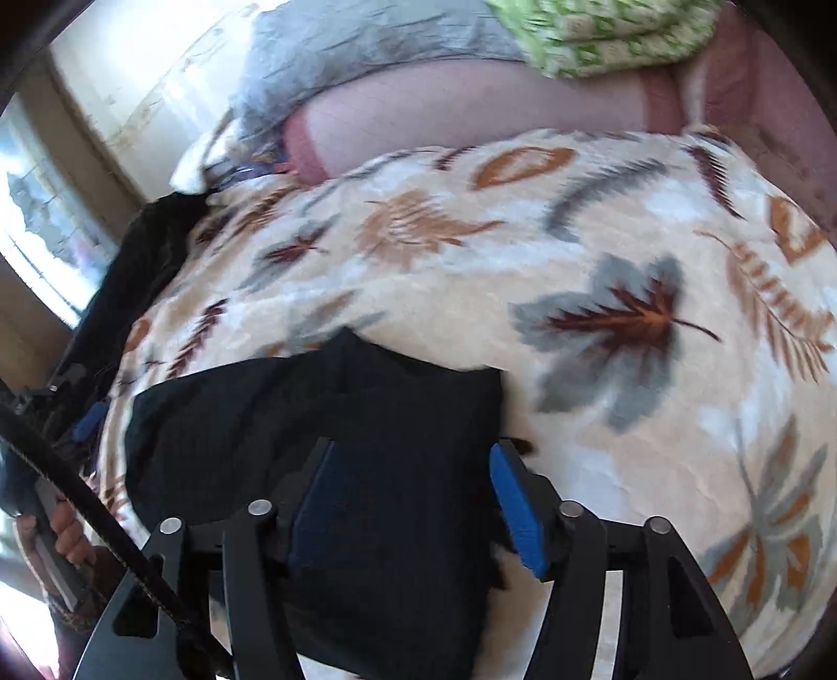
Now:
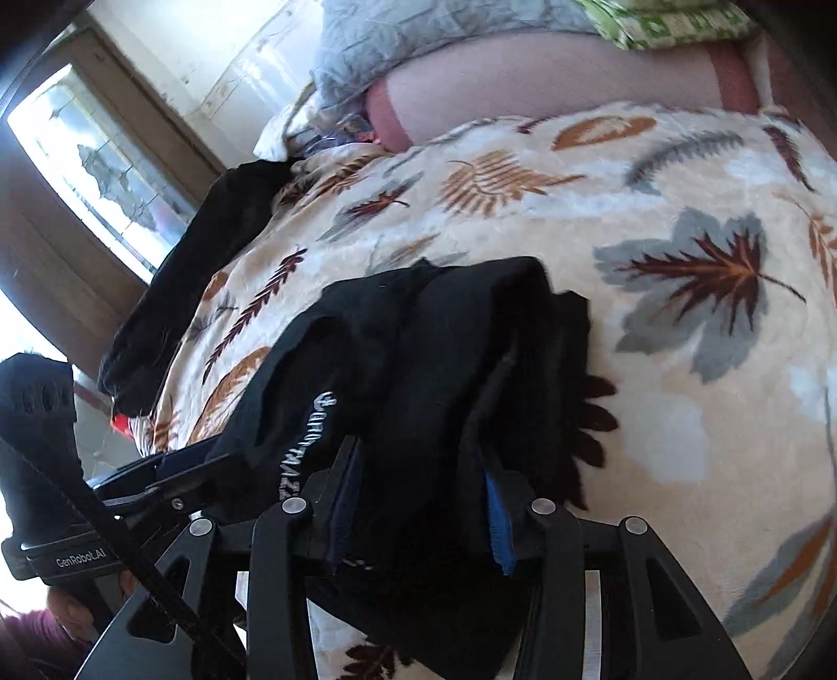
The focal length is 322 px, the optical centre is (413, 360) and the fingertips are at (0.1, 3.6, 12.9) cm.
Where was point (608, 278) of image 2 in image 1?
[524, 337]
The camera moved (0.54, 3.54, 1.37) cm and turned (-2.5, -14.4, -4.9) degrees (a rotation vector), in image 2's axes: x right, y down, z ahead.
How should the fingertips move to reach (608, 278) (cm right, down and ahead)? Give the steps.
Match in image 1: (524, 337)
Lens distortion: too large to triangulate
Depth by eye ≈ 16.6 cm
Right of the camera ≈ 11.9 cm
Down from the camera ≈ -5.0 cm
From the fingertips = (right, down, depth) − fingertips = (11.9, -5.0, 16.6) − (0.1, 3.6, 12.9) = (11.8, -8.6, 3.7) cm
Would closing now pinch that exact spot? no
